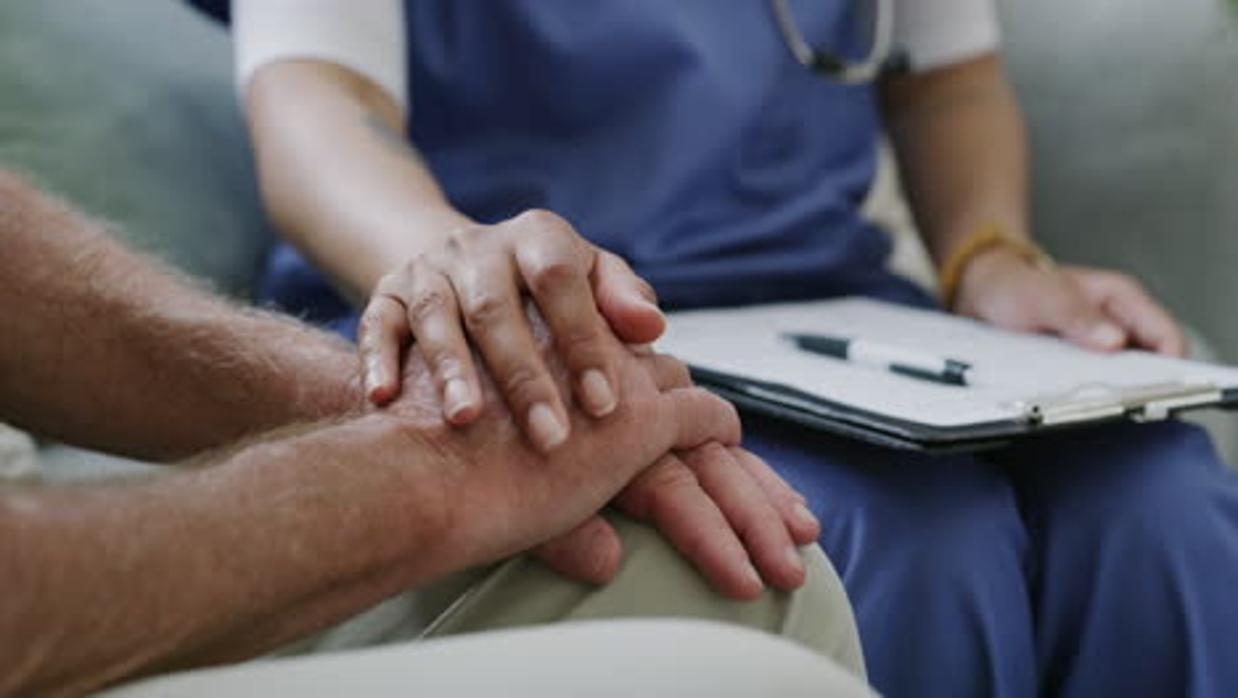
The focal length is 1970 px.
Question: What's the biggest dimension of the clipboard clip near (1122, 403)? (in cm) Leave out the unit.
Answer: 10.8

